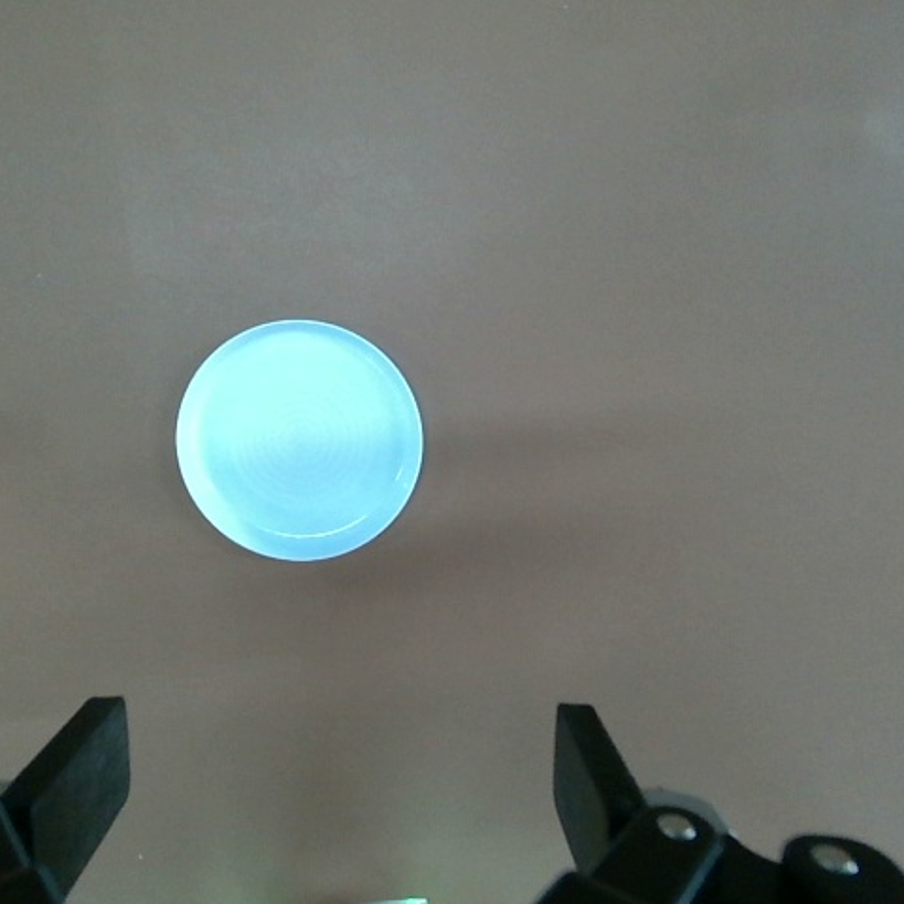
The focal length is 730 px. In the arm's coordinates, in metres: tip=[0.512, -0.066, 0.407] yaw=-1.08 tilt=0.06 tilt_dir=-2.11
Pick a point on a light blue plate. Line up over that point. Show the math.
Light blue plate: pixel (296, 441)
Where the gripper would land: (359, 442)
Gap right in the picture: about -0.049 m
Gap up in the picture: about 0.001 m
Picture right, in the arm's axes = (cos(yaw), sin(yaw)) = (cos(-1.08), sin(-1.08)) = (0.471, -0.882)
Picture up, in the arm's axes = (-sin(yaw), cos(yaw)) = (0.882, 0.471)
Move = gap right * picture right + gap up * picture up = -0.049 * (0.471, -0.882) + 0.001 * (0.882, 0.471) = (-0.022, 0.044) m
New position = tip + move = (0.512, -0.066) + (-0.022, 0.044) = (0.490, -0.022) m
Distance to move = sqrt((-0.022)^2 + 0.044^2) = 0.049 m
Lined up before moving (within 0.02 m)? 0.049 >= 0.02, so no
